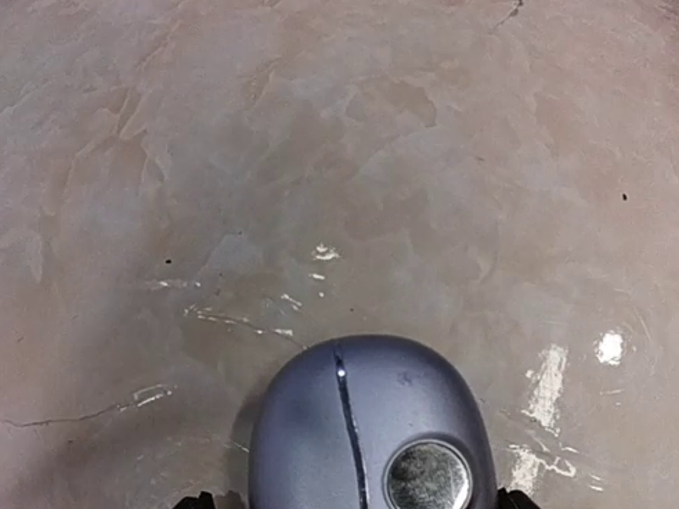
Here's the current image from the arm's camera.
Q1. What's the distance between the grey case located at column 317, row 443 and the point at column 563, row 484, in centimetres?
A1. 6.4 centimetres.

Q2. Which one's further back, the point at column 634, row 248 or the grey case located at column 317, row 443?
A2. The point at column 634, row 248.

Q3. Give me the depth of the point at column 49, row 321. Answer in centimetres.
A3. 12.0 centimetres.

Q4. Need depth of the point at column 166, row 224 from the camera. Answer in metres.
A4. 0.136 metres.

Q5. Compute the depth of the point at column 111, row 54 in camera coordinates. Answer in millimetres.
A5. 179 millimetres.

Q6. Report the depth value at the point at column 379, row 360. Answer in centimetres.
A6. 9.0 centimetres.

